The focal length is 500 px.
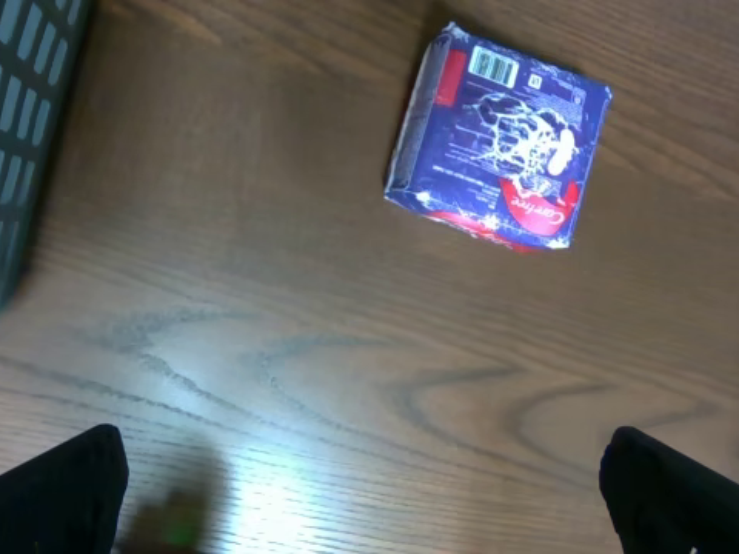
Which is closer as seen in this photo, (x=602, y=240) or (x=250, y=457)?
(x=250, y=457)

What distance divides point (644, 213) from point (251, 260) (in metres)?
0.326

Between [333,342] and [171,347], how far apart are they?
4.58 inches

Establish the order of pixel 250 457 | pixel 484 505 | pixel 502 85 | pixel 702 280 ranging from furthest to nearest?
pixel 702 280
pixel 484 505
pixel 250 457
pixel 502 85

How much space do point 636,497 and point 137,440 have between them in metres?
0.352

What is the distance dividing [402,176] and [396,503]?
0.255 meters

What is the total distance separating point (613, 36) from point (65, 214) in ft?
1.440

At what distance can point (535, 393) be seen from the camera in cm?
41.3

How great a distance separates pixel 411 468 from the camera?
39.6 cm

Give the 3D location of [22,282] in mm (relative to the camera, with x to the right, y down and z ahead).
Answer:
(-235, 4, 332)

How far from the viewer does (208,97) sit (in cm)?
34.8

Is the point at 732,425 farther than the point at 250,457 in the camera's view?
Yes

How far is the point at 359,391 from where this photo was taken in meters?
0.384

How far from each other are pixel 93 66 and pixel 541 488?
0.469 meters

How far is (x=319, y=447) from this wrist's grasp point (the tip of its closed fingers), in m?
0.303

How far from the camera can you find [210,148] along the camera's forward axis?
351 mm

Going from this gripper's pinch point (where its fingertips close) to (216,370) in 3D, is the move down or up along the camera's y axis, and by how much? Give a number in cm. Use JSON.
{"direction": "down", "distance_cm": 3.4}

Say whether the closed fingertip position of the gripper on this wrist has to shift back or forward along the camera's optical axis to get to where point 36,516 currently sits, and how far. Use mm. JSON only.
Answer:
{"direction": "back", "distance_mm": 22}

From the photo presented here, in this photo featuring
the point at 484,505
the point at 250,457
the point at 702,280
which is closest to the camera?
the point at 250,457

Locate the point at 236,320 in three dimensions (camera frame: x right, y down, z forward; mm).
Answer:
(-97, 32, 362)

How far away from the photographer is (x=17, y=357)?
0.335 m

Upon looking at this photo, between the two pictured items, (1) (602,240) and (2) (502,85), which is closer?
(2) (502,85)

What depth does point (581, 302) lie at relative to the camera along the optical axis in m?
0.416

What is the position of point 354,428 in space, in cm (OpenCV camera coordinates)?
(-1.1, 11.7, 38.5)

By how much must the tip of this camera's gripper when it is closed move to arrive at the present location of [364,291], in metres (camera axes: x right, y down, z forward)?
(-0.002, -0.023, 0.284)

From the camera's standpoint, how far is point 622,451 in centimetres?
9.0

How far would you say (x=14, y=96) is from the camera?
0.238 metres
